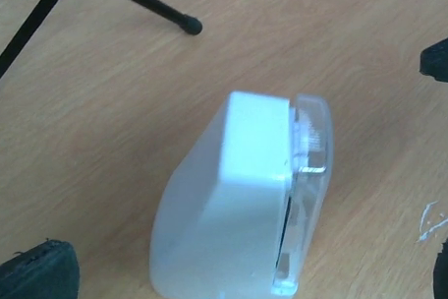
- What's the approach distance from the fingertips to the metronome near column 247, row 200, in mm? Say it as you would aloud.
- Forty-eight millimetres.
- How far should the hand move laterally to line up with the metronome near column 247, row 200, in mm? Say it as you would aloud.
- Left by four millimetres.
